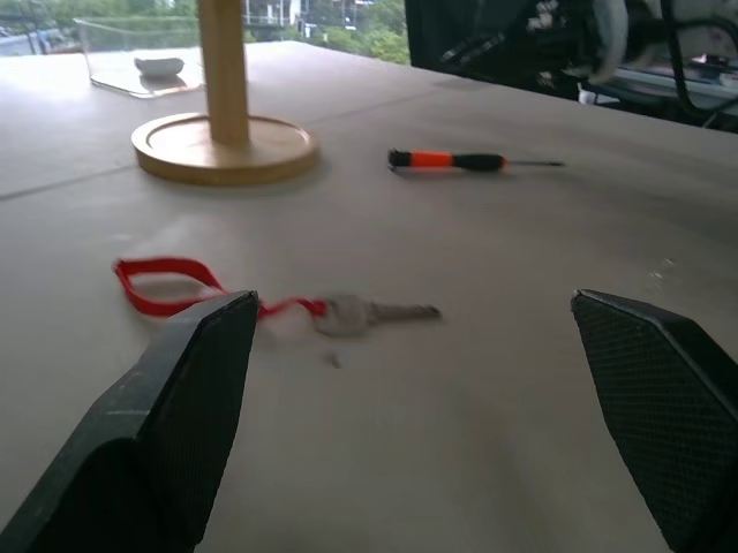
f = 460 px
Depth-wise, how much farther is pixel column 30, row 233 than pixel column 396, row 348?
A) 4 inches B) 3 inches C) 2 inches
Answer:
C)
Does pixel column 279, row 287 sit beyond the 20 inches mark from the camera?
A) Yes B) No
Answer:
B)
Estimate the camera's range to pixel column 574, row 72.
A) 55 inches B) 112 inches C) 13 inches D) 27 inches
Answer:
C)
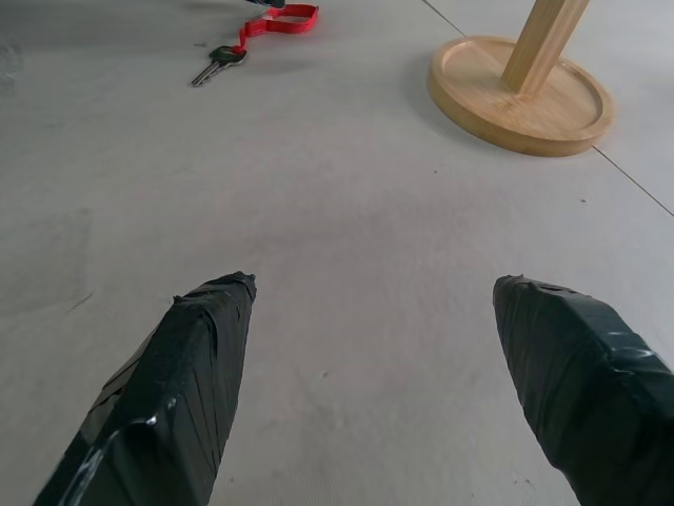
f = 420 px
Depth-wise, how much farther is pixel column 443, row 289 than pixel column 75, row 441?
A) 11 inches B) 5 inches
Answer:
B)
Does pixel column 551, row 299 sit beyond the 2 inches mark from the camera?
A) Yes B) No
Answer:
A)
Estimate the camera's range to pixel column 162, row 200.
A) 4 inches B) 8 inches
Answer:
B)
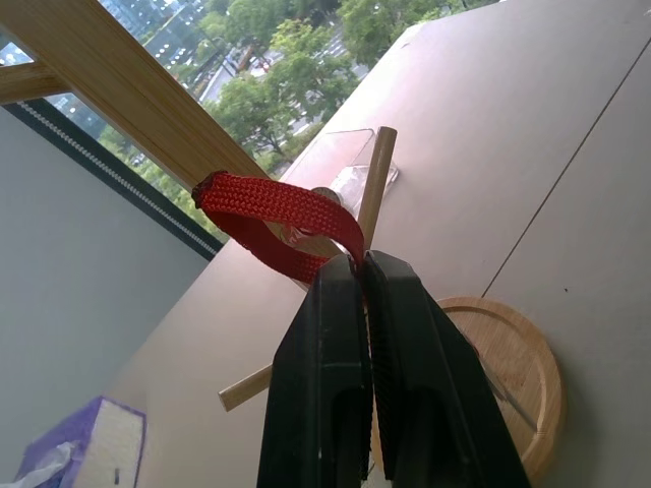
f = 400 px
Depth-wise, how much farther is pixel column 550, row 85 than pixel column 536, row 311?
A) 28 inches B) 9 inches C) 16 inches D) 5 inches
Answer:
D)
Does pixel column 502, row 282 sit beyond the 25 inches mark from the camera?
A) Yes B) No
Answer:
B)
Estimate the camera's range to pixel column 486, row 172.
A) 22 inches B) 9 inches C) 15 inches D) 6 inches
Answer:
C)
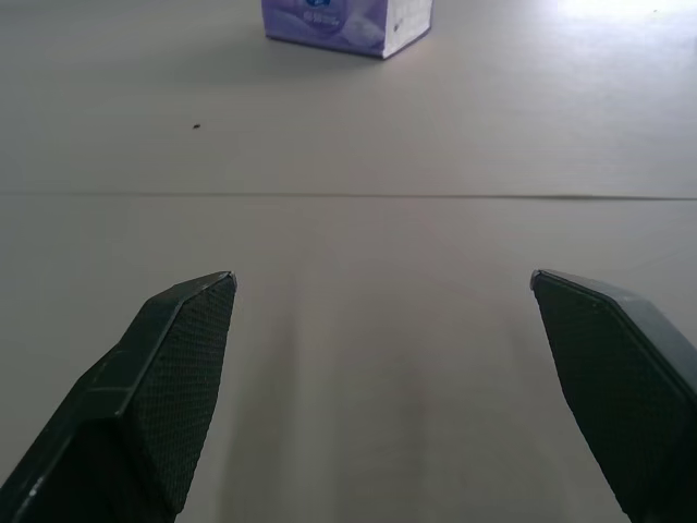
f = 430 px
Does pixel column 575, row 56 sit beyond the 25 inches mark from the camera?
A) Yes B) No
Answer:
B)
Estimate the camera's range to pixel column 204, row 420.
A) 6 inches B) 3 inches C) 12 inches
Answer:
B)
